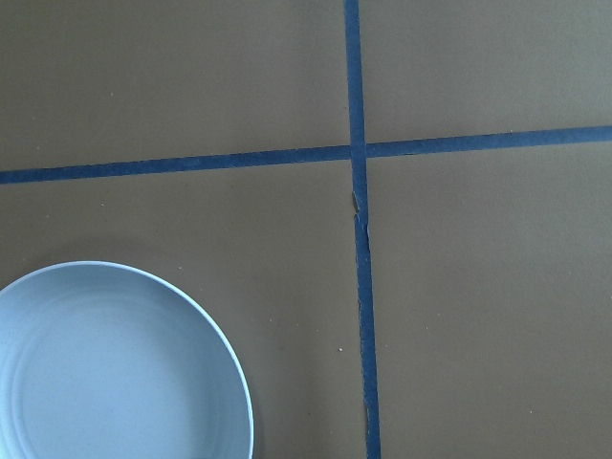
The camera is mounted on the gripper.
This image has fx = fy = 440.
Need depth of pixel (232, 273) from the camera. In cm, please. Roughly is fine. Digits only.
32
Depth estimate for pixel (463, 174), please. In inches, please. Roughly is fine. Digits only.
12
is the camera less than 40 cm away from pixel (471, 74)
Yes
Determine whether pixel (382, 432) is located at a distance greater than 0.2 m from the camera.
Yes
